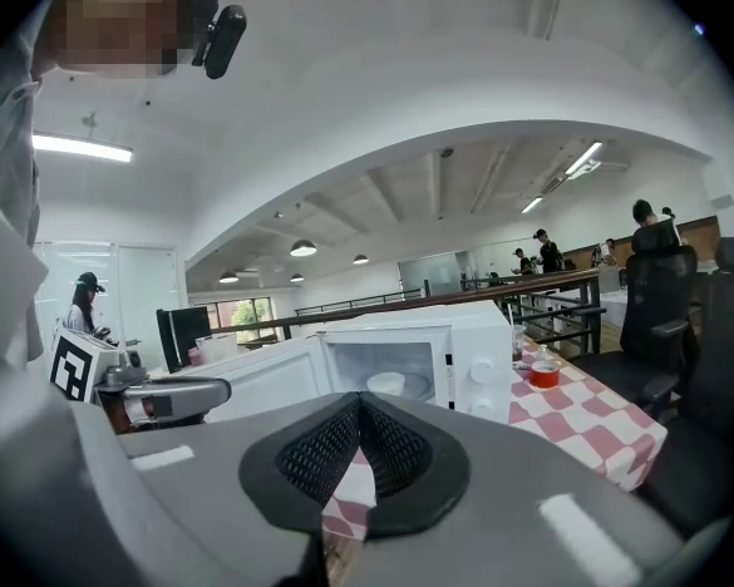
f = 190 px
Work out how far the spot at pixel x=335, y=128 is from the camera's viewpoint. 4.5 ft
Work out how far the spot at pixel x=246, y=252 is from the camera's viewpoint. 16.7 ft
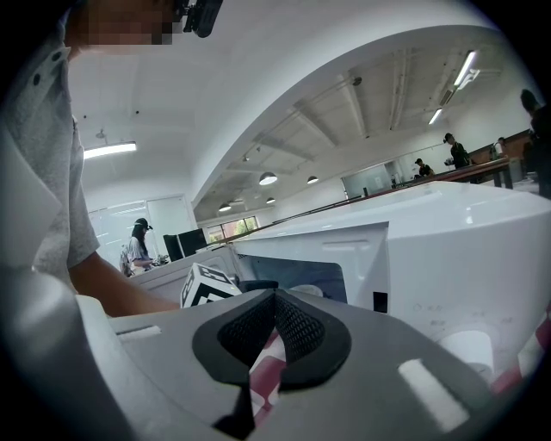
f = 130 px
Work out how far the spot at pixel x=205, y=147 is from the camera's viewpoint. 6.9 ft
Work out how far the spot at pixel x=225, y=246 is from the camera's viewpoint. 1.1 ft
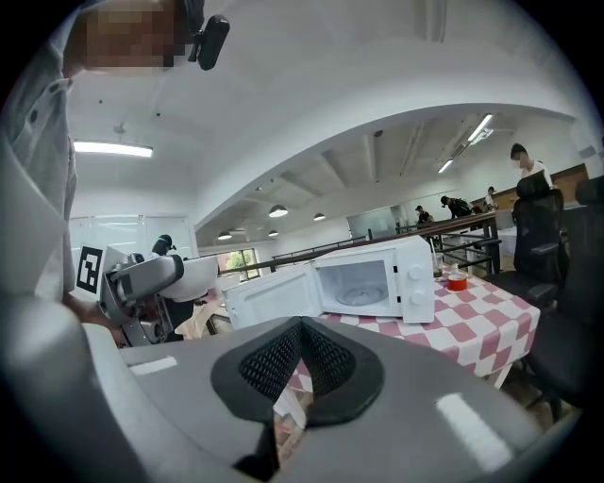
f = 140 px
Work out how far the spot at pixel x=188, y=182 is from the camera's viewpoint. 8.9 ft
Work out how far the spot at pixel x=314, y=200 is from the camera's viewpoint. 21.1 ft
